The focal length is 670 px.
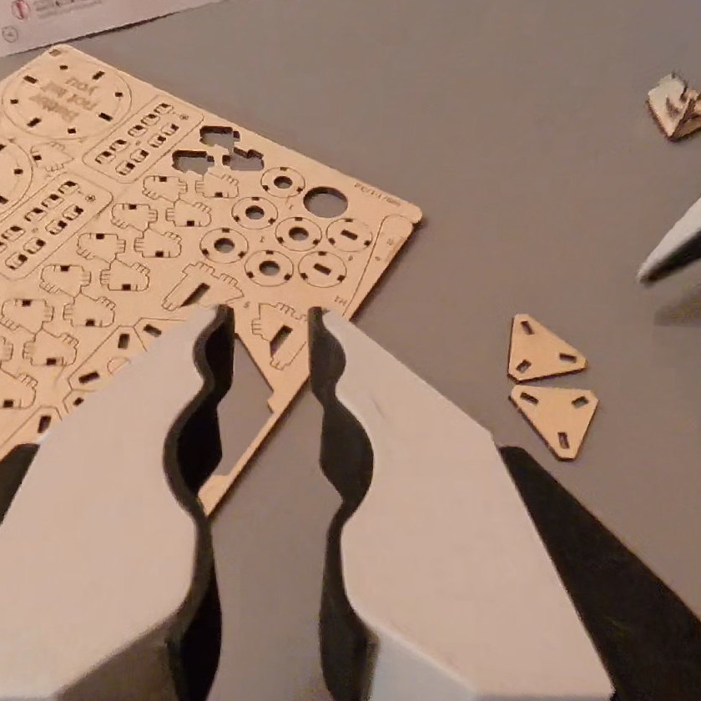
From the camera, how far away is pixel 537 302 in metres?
0.263

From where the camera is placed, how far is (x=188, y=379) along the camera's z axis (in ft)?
0.351

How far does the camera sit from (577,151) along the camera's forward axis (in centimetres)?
32.0

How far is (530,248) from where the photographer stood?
0.279 metres

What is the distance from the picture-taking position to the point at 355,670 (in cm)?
7.6

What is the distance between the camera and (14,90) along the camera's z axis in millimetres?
279

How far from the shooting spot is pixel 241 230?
0.837 ft
